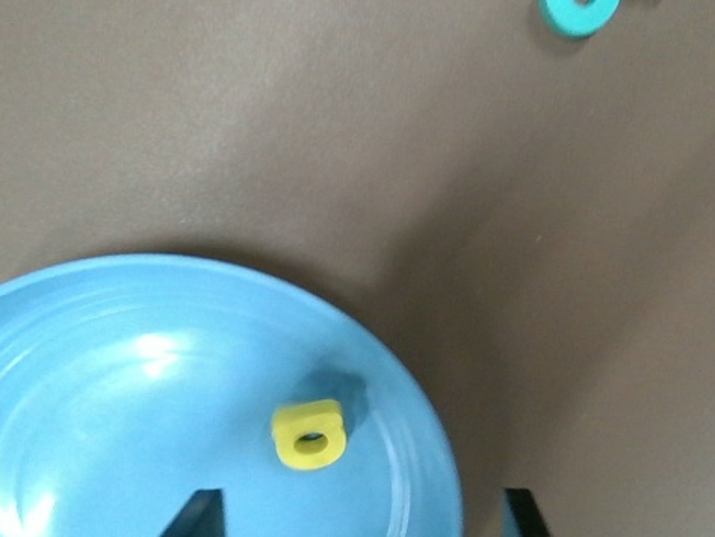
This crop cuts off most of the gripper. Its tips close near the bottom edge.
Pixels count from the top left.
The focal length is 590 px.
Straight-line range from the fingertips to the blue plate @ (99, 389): 10.4 cm.
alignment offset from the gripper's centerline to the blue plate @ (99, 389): 9.4 cm left and 2.4 cm up.
